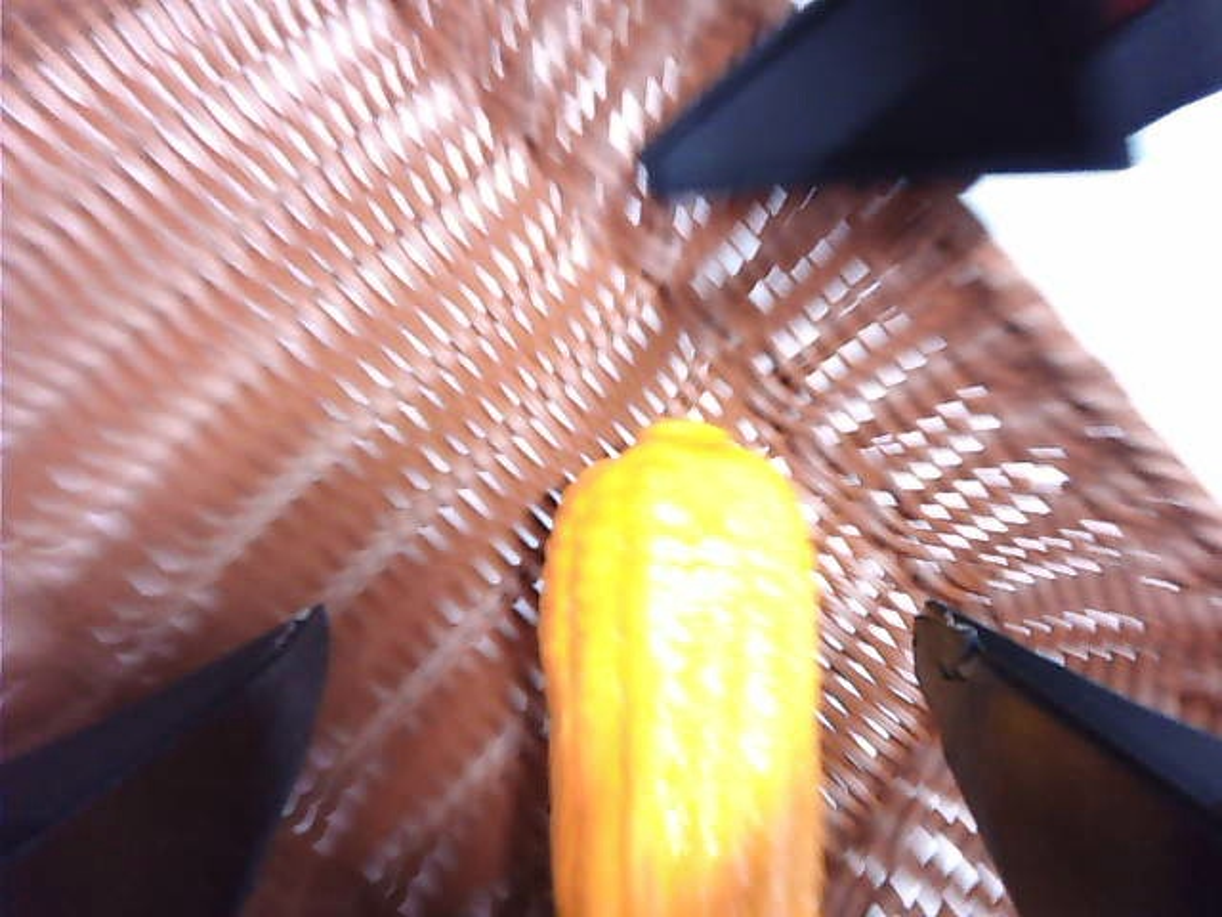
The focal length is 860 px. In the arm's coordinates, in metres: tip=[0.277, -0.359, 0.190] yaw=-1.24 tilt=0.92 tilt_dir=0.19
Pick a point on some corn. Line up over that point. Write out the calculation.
Corn: pixel (682, 669)
Going straight down, the gripper lands at: (624, 634)
Error right in the picture ≈ 0.007 m
Error up in the picture ≈ -0.009 m
Picture right, in the arm's axes = (cos(yaw), sin(yaw)) = (cos(-1.24), sin(-1.24)) = (0.325, -0.946)
Picture up, in the arm's axes = (-sin(yaw), cos(yaw)) = (0.946, 0.325)
Move = error right * picture right + error up * picture up = 0.007 * (0.325, -0.946) + (-0.009) * (0.946, 0.325) = (-0.006, -0.010) m
Goal = tip + move = (0.277, -0.359) + (-0.006, -0.010) = (0.271, -0.369) m
Distance to move = sqrt((-0.006)^2 + (-0.010)^2) = 0.012 m
Already lined up (within 0.02 m)? 0.012 < 0.02, so yes
